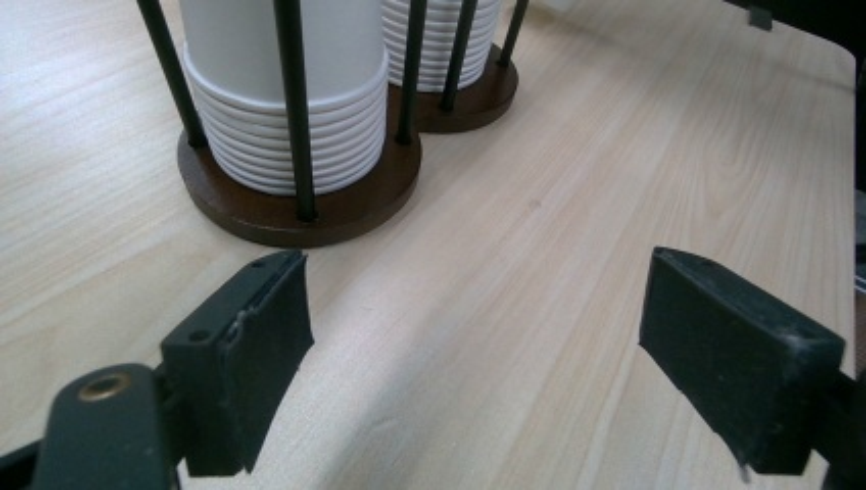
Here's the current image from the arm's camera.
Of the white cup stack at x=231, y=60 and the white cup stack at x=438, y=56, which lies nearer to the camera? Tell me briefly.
Going with the white cup stack at x=231, y=60.
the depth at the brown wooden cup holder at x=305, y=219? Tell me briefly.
I'd say 17.4 cm.
